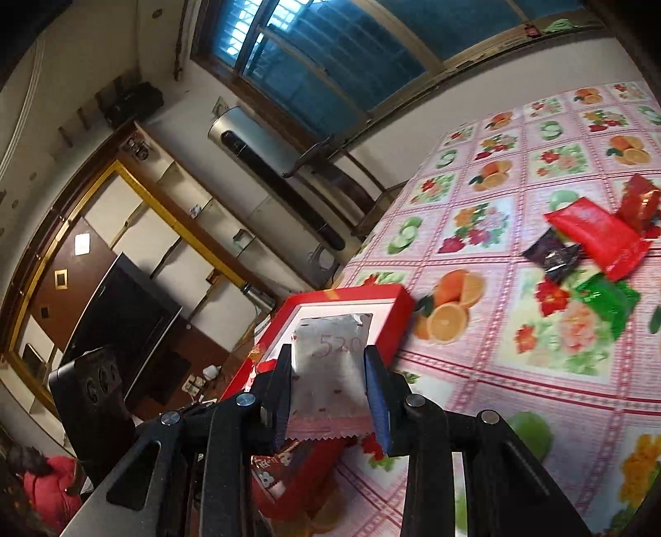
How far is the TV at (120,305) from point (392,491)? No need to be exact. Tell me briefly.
Around 215 centimeters.
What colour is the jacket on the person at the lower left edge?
The jacket is red.
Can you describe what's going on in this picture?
A black two-fingered gripper is holding a small pale packet beside a table covered with a fruit-and-flower patterned cloth. The view is tilted, showing a living room with a television, wall shelving and a tall standing appliance near a window. Part of a person is visible at the lower left.
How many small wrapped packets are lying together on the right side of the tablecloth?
There are four wrapped packets lying there.
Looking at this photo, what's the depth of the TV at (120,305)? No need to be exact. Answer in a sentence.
It's about 150 centimeters away.
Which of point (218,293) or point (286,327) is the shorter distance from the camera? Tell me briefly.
Going with point (286,327).
